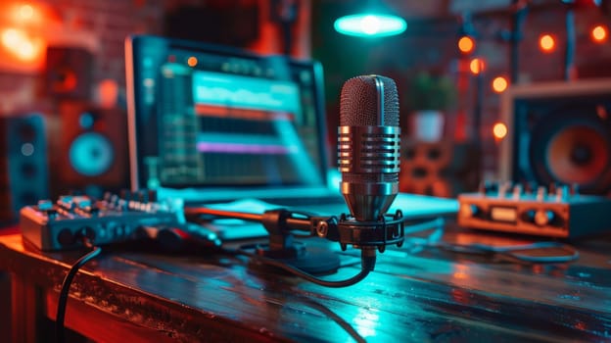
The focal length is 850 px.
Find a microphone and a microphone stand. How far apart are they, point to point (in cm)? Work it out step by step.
Microphone: pixel (369, 145), depth ~ 77.7 cm
Microphone stand: pixel (319, 229), depth ~ 83.3 cm
Gap in the image plane ~ 9.3 cm
Depth gap = 83.3 - 77.7 = 5.6 cm
Total distance = sqrt(gap in the image plane**2 + depth gap**2) = sqrt(9.3**2 + 5.6**2) = 10.9 cm
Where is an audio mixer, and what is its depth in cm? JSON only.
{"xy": [108, 221], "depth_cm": 100.0}
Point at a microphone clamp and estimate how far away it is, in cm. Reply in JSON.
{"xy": [363, 231], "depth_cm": 78.4}
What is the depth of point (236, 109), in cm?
142.4
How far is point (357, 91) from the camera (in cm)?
78.1
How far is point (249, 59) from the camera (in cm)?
146.1
